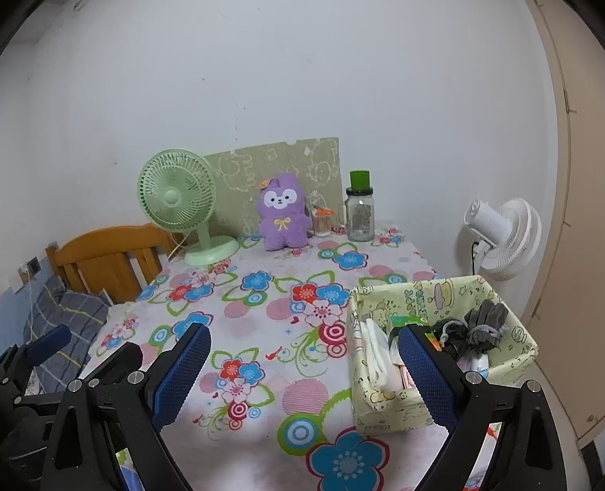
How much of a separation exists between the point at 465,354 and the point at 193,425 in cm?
33.7

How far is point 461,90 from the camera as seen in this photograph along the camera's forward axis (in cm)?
57.1

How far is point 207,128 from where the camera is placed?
65.1 centimetres

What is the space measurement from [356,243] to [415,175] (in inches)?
12.61

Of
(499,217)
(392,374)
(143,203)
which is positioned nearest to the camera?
(392,374)

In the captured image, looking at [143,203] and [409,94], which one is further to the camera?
[409,94]

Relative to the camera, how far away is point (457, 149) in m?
0.660

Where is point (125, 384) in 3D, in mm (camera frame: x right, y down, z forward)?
(-62, 47, 58)

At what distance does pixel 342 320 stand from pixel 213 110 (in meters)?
0.679

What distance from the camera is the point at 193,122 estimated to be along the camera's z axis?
2.098ft

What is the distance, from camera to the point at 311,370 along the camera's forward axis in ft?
0.969

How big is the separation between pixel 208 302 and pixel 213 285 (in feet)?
0.219

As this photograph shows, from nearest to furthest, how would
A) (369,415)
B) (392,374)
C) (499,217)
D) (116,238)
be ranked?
(369,415), (392,374), (499,217), (116,238)

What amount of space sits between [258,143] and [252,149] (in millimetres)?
25

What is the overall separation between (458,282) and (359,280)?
226mm

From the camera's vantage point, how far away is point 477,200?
0.609 meters

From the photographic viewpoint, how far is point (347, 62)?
1.872 feet

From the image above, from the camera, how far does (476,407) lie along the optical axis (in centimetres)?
4.8

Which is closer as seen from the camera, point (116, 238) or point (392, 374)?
point (392, 374)

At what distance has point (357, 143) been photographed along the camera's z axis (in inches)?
26.59

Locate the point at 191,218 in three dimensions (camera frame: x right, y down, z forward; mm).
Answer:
(-271, -68, 553)

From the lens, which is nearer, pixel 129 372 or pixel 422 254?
pixel 129 372

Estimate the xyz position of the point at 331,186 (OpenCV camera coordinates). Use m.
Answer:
(0.089, -0.180, 0.731)
